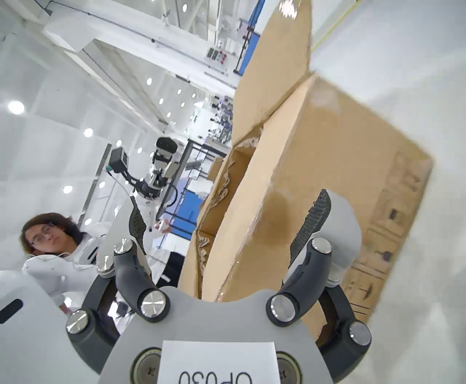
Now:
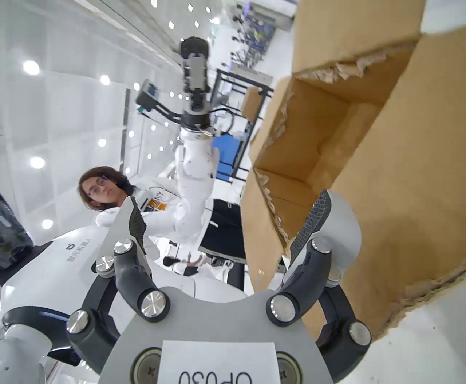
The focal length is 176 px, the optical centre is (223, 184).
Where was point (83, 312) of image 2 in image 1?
on the gripper
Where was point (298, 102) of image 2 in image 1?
[238, 169]
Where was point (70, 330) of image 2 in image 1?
on the gripper
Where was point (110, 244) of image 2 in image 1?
on the gripper
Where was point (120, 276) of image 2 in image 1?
on the gripper
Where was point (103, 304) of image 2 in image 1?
on the gripper
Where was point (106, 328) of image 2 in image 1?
on the gripper
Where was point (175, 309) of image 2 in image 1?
on the gripper
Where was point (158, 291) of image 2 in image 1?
on the gripper
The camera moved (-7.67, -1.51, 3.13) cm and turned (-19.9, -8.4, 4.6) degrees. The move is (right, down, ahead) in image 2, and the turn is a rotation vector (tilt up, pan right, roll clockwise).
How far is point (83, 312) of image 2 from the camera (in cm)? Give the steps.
Match in image 1: it moves with the camera, so can't triangulate
Depth by eye ≈ 6.5 cm
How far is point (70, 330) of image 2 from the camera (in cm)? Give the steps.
Match in image 1: it moves with the camera, so can't triangulate
Depth by eye ≈ 6.1 cm
